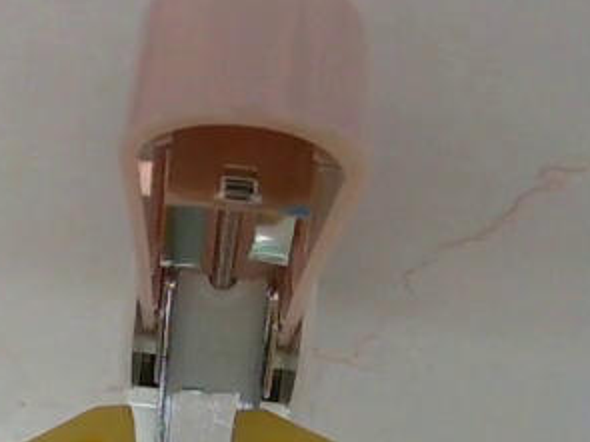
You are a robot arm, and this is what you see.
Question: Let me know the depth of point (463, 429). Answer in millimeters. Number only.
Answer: 143

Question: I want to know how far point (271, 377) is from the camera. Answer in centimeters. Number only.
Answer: 12

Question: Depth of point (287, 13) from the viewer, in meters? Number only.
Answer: 0.06

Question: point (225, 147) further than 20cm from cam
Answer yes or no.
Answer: no

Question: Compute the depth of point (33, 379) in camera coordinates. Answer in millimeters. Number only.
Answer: 135

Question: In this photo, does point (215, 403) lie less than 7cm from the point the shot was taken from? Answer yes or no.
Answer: no

